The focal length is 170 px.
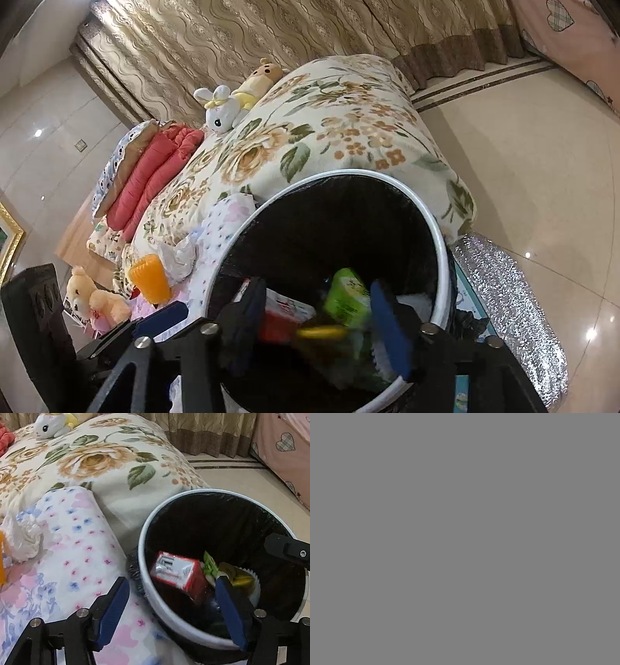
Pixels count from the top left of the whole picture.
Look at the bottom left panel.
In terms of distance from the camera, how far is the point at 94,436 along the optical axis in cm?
41.1

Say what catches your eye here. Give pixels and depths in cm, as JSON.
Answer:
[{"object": "crumpled white tissue", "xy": [22, 538], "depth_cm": 17.9}, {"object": "white-rimmed trash bin", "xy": [148, 592], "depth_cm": 14.2}, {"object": "plush rabbit", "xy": [51, 423], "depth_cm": 45.7}, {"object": "pink floral blanket", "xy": [72, 552], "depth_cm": 20.8}]

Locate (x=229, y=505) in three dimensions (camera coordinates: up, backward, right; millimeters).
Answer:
(49, -234, 107)

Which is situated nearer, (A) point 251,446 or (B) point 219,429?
(B) point 219,429

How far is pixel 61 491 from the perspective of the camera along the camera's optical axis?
0.296 metres

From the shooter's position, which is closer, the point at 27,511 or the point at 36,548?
the point at 36,548

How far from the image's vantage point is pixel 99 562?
20.0 centimetres

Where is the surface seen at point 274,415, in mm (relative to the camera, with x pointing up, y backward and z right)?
(1112, -985, 1038)

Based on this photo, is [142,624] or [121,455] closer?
[142,624]

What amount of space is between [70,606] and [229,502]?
0.245 m

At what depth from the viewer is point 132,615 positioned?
0.518ft

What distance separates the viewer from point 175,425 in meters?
1.230

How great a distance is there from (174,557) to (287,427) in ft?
5.289

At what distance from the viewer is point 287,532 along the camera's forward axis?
0.605ft

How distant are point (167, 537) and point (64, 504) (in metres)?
0.193

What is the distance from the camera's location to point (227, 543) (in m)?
0.267

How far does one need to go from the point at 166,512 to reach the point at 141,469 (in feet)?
0.582
